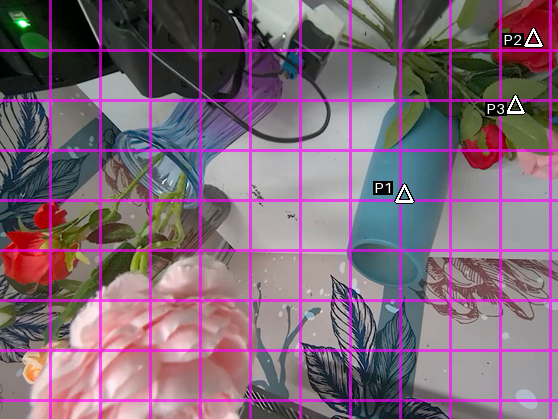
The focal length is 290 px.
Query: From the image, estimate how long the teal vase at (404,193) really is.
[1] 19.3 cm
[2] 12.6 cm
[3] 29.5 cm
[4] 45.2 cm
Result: 1
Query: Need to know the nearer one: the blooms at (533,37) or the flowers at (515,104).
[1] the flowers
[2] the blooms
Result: 2
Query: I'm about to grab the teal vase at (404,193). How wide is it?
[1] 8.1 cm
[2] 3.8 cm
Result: 1
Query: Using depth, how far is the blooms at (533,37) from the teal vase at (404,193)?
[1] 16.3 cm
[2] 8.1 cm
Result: 1
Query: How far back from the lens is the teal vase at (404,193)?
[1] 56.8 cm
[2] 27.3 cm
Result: 2
